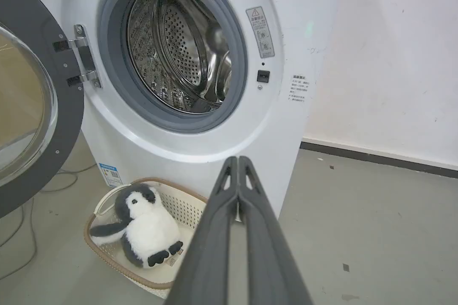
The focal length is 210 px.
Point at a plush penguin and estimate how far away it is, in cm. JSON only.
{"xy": [147, 231], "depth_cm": 49.8}
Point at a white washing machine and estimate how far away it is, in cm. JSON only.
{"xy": [185, 74], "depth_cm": 81.5}
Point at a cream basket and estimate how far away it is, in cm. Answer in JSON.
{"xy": [182, 201], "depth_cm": 61.0}
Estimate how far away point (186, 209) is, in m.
0.618
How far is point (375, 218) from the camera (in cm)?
72.7
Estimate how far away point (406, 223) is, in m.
0.713
